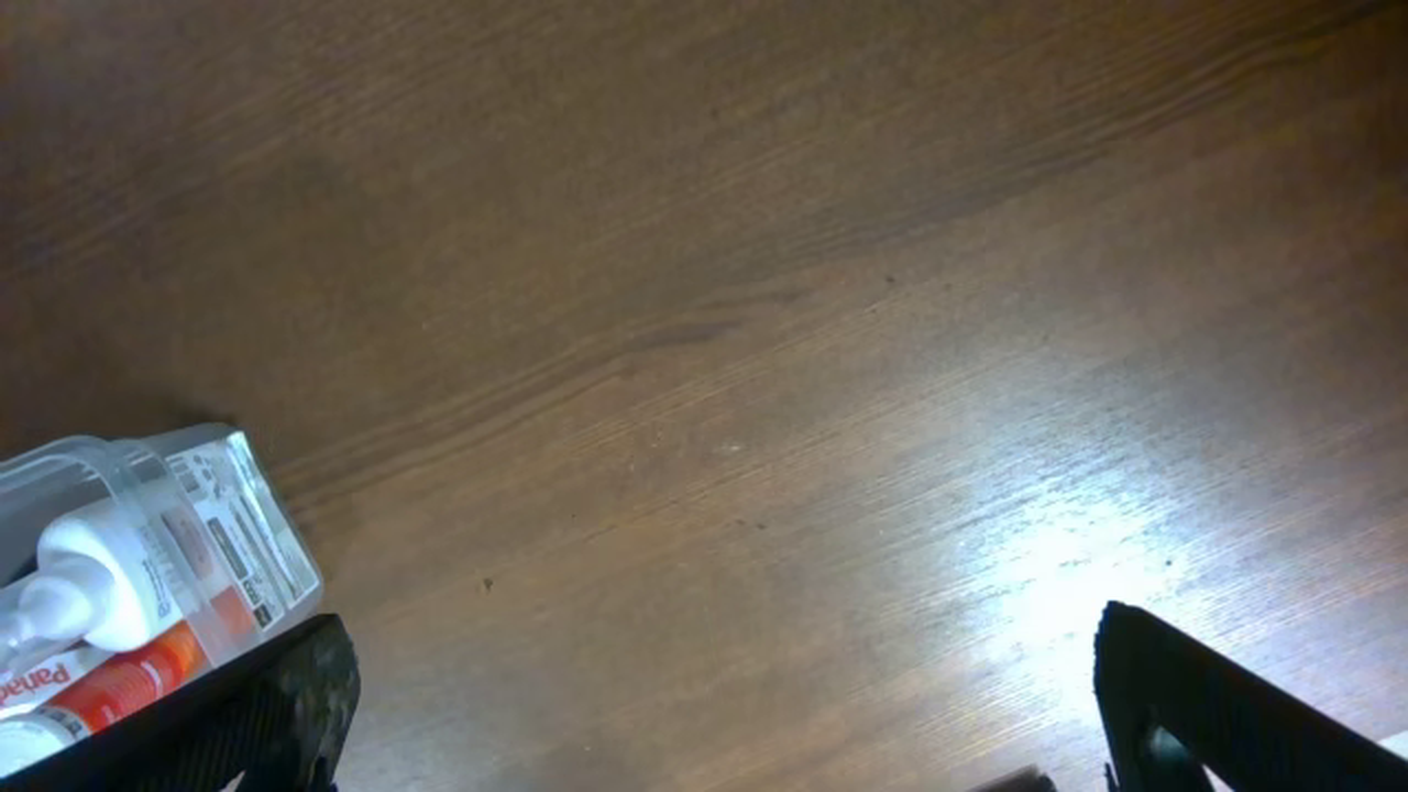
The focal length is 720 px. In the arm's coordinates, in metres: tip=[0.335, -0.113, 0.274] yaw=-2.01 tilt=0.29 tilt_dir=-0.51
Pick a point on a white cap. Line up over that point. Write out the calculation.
White cap: at (67, 592)
Going straight down, the gripper lands at: (690, 382)
Gap right in the image ≈ -0.241 m
Gap up in the image ≈ -0.067 m
Image right, in the arm's axes = (cos(yaw), sin(yaw)) = (cos(-2.01), sin(-2.01)) = (-0.425, -0.905)
Image up, in the arm's axes = (-sin(yaw), cos(yaw)) = (0.905, -0.425)
Move = gap right × image right + gap up × image up = -0.241 × (-0.425, -0.905) + (-0.067) × (0.905, -0.425) = (0.042, 0.247) m
Target = tip + move = (0.335, -0.113) + (0.042, 0.247) = (0.377, 0.134) m
Distance to move = √(0.042² + 0.247²) = 0.251 m
Already lined up (within 0.02 m)? 0.251 ≥ 0.02, so no
